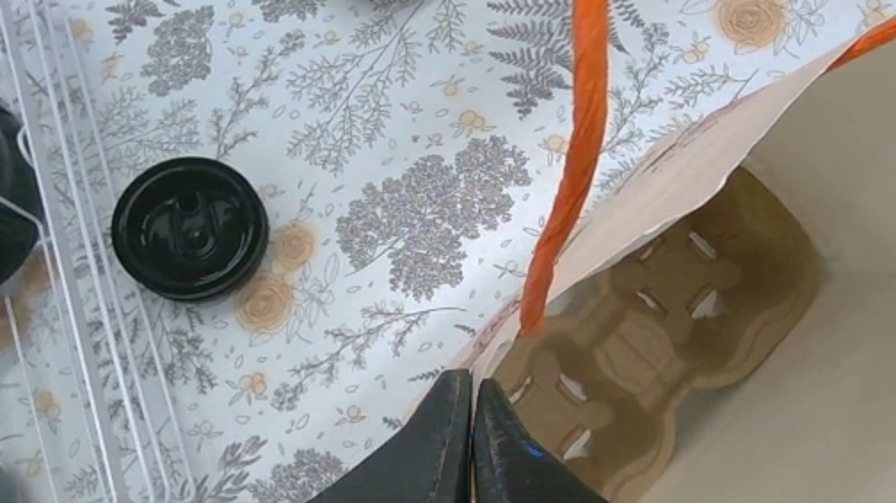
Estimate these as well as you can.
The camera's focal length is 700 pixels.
[request] If the photo were cut vertically halfway between the brown cup carrier near (694, 308) and the black lid near (189, 221), would the brown cup carrier near (694, 308) be on the right or left piece?
[reply] right
[request] If the screen darkens row by row starting at the top, which of the brown cup carrier near (694, 308) or the black lid near (189, 221) goes dark first?
[reply] the black lid
[request] Scanning the image like a line of English text, which would you come to first, the black lid near (189, 221) or the brown cup carrier near (694, 308)?
[reply] the black lid
